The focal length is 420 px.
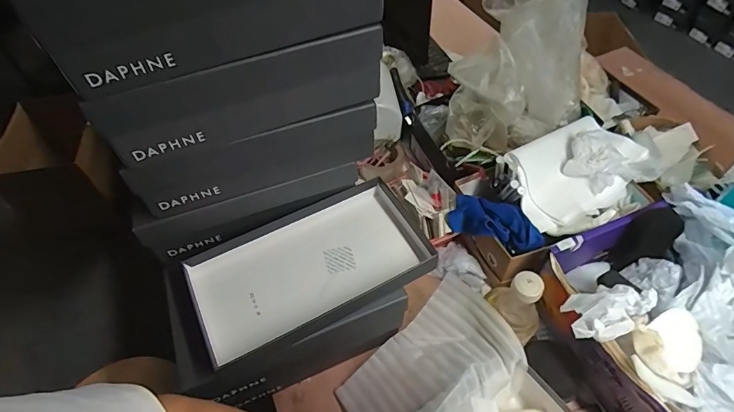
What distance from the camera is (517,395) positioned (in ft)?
2.046

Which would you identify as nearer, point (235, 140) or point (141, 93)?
point (141, 93)

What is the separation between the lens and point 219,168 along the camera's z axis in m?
0.499

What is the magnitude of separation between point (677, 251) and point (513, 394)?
0.360 meters

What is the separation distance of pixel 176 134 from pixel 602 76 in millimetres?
964

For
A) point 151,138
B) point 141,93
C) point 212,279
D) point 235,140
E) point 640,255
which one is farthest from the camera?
point 640,255

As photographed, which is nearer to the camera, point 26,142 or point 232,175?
point 232,175

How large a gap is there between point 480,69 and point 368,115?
0.367 metres

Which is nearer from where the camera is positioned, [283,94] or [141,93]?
[141,93]

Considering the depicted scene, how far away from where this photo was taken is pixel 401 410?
1.949 feet

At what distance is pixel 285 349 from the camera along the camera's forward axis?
1.712 feet

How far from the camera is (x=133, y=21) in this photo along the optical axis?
1.185 ft

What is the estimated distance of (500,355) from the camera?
1.964ft

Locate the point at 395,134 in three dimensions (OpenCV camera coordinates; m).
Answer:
(0.062, -0.158, 0.931)

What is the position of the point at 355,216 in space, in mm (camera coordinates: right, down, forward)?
(-17, 16, 625)

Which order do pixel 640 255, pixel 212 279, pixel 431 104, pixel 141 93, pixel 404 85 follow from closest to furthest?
pixel 141 93 < pixel 212 279 < pixel 640 255 < pixel 431 104 < pixel 404 85

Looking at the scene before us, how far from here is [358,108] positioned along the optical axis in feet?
1.682

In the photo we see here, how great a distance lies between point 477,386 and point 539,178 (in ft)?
1.187

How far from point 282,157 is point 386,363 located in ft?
1.172

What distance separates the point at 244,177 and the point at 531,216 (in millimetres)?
476

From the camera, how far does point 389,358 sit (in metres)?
0.654

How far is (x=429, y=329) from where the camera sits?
2.150ft

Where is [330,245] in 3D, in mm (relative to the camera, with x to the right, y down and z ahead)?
(-52, 56, 604)
